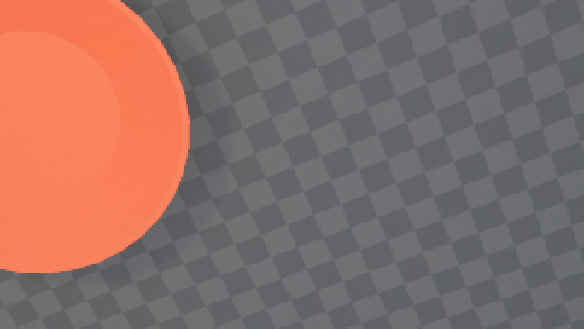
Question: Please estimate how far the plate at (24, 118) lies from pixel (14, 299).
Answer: 107 mm.

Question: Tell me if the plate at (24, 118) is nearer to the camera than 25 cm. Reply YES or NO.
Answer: NO.

